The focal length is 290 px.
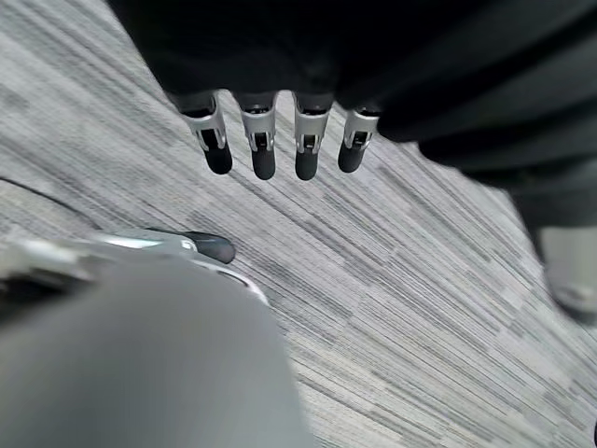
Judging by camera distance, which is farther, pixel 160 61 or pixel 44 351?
pixel 44 351

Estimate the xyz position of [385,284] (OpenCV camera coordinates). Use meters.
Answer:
(0.205, 0.110, 0.742)

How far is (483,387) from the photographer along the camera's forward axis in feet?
2.91

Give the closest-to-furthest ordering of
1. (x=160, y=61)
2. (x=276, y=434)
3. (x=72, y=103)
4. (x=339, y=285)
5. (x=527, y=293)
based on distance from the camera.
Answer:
1. (x=160, y=61)
2. (x=276, y=434)
3. (x=72, y=103)
4. (x=339, y=285)
5. (x=527, y=293)

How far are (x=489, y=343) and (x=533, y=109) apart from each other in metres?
1.00

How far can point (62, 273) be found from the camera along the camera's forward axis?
0.509 ft

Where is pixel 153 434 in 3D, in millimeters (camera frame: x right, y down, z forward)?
(-51, 65, 98)

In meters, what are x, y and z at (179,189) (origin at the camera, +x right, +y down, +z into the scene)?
(-0.246, -0.100, 0.575)

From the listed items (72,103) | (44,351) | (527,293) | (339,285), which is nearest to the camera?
(44,351)

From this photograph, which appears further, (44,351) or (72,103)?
(72,103)

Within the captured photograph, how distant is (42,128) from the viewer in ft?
1.67

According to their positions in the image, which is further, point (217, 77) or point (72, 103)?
point (72, 103)

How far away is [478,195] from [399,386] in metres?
0.56

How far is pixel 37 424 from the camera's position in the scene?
0.293 feet

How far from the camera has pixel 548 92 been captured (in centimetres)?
7.0

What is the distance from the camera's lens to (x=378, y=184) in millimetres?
704

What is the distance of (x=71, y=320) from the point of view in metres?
0.12

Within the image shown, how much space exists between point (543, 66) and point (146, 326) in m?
0.17

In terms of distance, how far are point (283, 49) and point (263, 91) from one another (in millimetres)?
18

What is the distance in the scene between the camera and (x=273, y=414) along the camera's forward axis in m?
0.16

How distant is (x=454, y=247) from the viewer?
0.80 metres

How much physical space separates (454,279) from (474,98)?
831mm

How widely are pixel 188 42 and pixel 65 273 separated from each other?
0.15 m
